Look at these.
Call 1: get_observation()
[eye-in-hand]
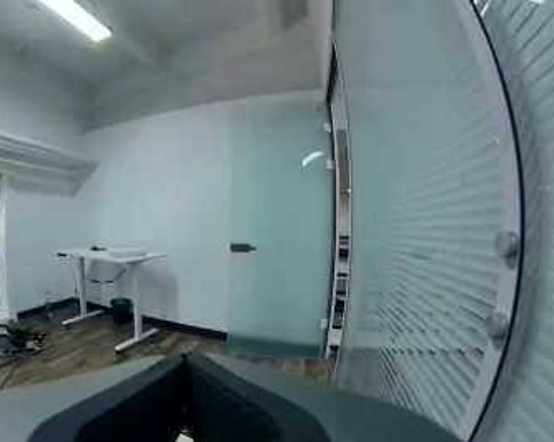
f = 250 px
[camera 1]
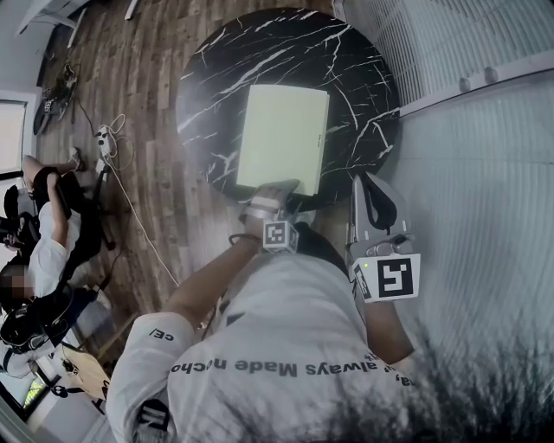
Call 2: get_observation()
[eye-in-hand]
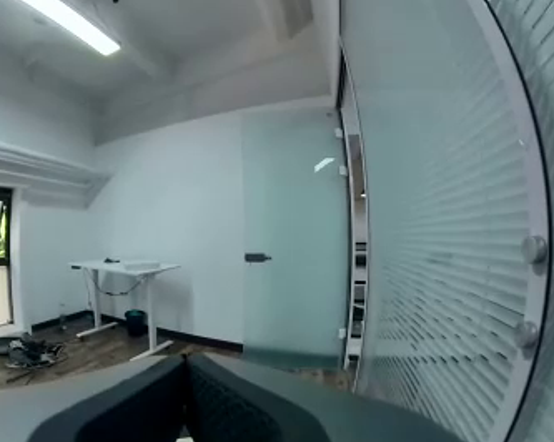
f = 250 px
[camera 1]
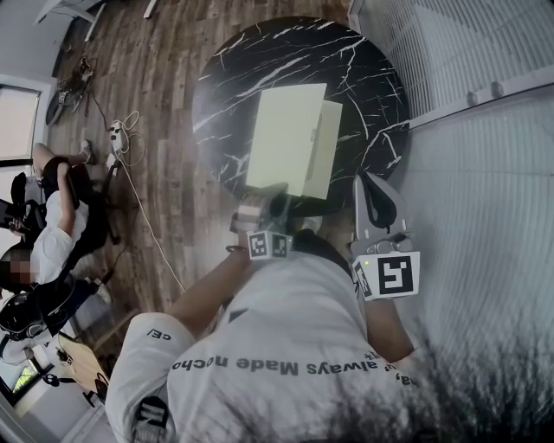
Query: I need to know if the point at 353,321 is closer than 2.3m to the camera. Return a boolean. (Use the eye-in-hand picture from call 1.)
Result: True
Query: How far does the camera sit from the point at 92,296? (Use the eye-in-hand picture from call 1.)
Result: Depth: 2.49m.
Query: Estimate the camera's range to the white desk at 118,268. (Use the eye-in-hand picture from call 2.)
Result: 1.74m, roughly.
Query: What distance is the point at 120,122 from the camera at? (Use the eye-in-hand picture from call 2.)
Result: Maybe 2.68m.
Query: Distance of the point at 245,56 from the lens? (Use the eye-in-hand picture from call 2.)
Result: Somewhere near 2.50m.
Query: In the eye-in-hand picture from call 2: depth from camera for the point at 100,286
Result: 2.57m or so.
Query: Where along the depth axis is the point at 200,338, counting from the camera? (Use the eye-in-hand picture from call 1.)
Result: Depth: 2.26m.
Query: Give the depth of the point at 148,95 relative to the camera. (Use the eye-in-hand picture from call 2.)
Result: Looks like 2.65m.
